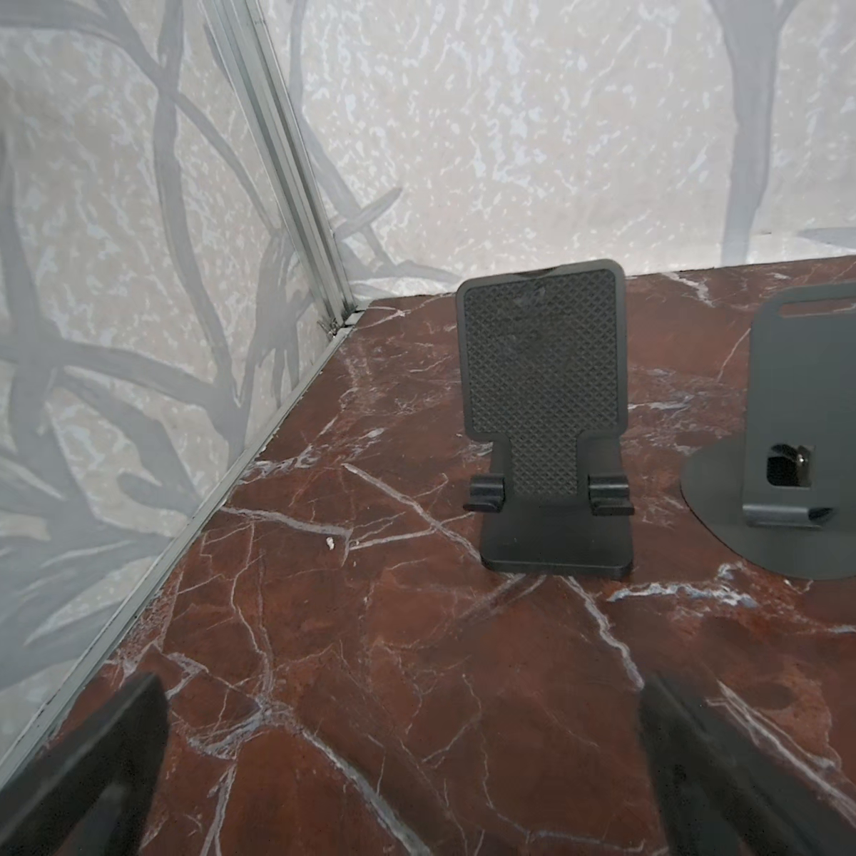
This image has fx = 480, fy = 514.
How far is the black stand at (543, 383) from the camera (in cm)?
20.0
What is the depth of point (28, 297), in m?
0.30
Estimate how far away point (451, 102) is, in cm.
41.3
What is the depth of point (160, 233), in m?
0.38
